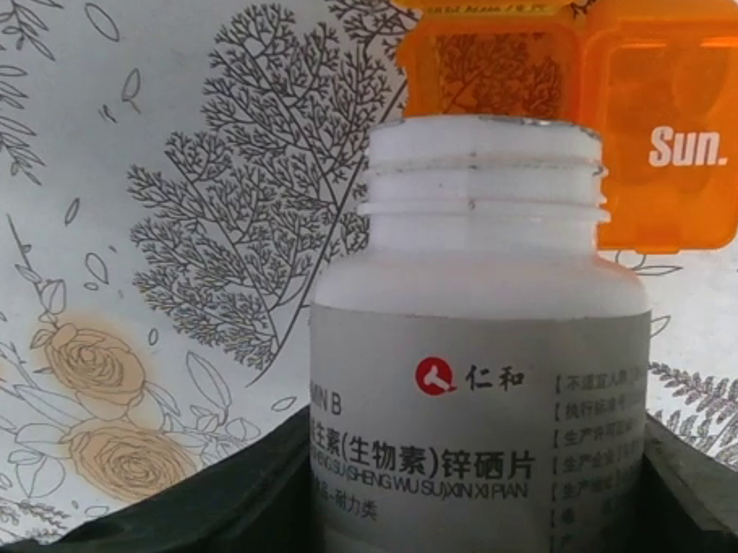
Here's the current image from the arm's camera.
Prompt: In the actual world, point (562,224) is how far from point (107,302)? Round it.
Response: 13 centimetres

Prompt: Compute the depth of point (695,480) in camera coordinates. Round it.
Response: 9 centimetres

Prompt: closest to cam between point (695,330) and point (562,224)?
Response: point (562,224)

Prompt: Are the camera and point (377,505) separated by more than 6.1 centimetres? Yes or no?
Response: yes

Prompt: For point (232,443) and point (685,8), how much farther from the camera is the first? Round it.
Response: 10 centimetres

